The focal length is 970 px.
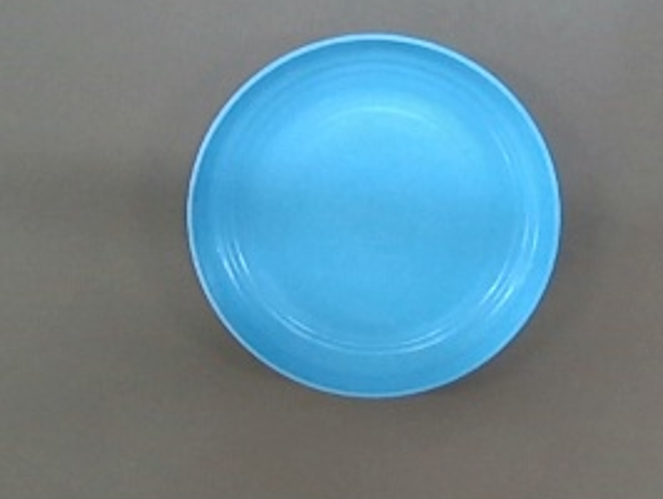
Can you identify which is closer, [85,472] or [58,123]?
[58,123]

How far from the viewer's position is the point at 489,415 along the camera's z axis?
564mm

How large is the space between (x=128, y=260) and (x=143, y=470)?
0.13m

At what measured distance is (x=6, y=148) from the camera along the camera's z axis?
0.54 m

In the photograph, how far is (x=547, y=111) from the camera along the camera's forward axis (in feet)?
1.71

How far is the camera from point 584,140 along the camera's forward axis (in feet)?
1.72

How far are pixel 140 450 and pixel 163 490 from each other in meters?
0.03

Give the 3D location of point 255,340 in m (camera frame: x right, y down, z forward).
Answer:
(-0.040, 0.049, 0.532)

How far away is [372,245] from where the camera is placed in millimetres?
535

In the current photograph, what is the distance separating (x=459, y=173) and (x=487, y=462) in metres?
0.17

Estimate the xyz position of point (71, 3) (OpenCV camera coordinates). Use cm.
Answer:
(-13.6, -12.9, 51.6)

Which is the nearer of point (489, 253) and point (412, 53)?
point (412, 53)

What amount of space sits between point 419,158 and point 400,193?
22 millimetres

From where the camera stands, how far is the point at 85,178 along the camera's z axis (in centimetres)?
53.8

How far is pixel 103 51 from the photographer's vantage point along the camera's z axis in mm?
521

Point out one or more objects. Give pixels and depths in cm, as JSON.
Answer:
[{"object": "blue plate", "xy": [377, 218], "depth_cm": 53.2}]

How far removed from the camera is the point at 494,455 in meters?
0.57
